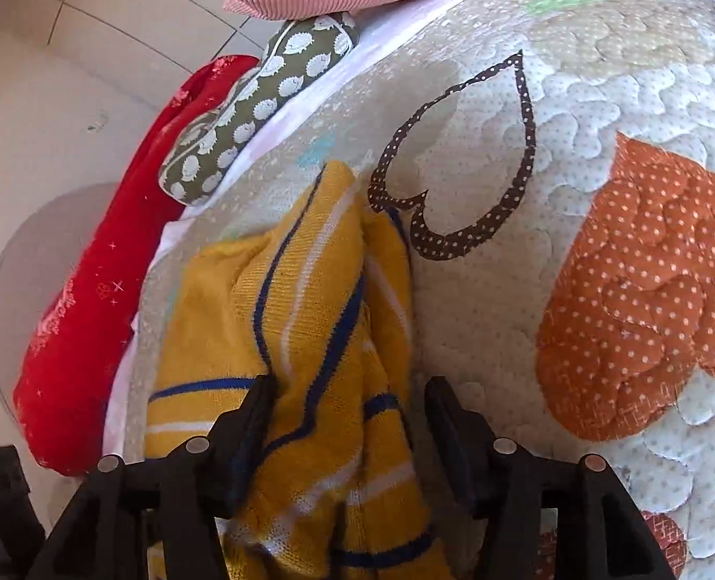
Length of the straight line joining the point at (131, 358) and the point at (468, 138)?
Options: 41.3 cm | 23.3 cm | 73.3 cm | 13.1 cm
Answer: 73.3 cm
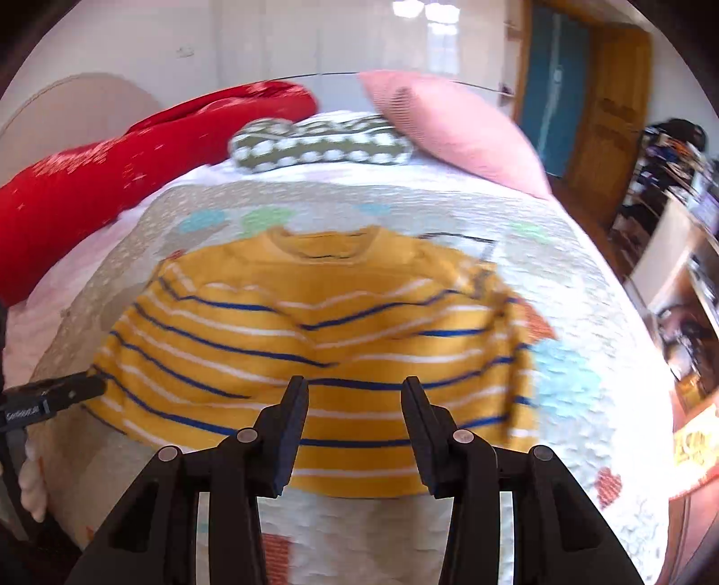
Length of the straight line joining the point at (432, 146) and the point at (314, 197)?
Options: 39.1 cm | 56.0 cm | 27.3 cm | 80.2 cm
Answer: 27.3 cm
